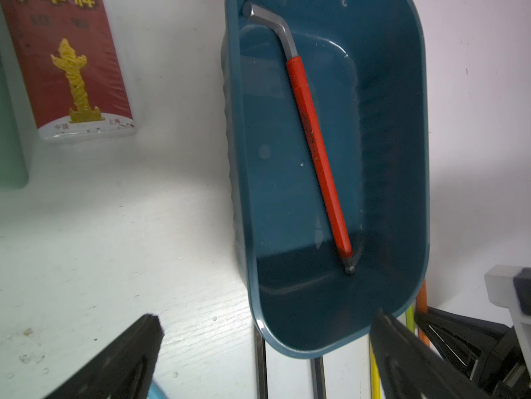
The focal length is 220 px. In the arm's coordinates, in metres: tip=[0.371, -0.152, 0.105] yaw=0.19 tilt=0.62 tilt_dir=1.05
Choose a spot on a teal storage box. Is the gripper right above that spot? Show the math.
Teal storage box: pixel (358, 39)
Spot straight below the gripper: (217, 260)
Offset right in the image ≈ 0.124 m
Offset up in the image ≈ 0.185 m
Image right, in the arm's axes = (cos(yaw), sin(yaw)) = (cos(0.19), sin(0.19)) = (0.982, 0.189)
Image up, in the arm's axes = (-sin(yaw), cos(yaw)) = (-0.189, 0.982)
Move = offset right × image right + offset up × image up = 0.124 × (0.982, 0.189) + 0.185 × (-0.189, 0.982) = (0.087, 0.205) m
Goal = tip + move = (0.371, -0.152) + (0.087, 0.205) = (0.458, 0.053) m
Length of the move = √(0.087² + 0.205²) = 0.223 m
Lined up (within 0.02 m)? 0.223 ≥ 0.02, so no
